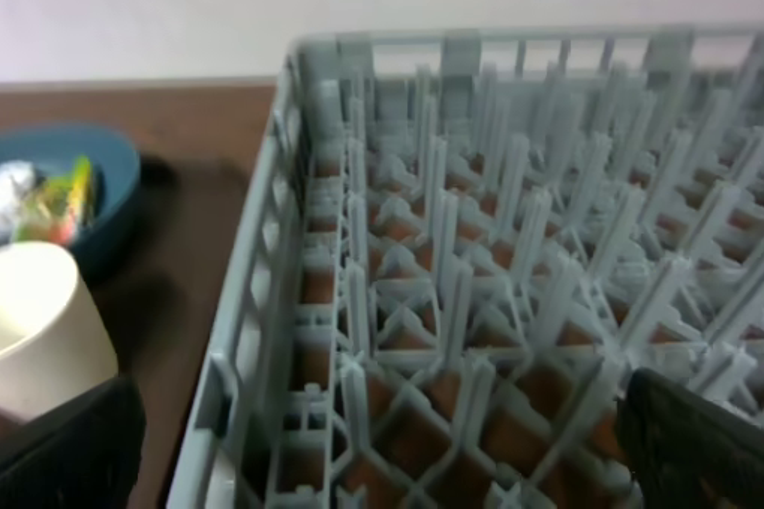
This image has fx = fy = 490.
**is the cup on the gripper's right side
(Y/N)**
N

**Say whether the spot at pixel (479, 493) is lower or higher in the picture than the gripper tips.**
Lower

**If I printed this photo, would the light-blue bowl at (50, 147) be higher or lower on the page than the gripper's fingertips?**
Higher

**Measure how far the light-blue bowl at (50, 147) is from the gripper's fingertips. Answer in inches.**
About 17.5 inches

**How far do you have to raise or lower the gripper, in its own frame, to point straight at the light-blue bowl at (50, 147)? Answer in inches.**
Down by 1.2 inches

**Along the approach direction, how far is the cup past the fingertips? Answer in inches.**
About 5.7 inches

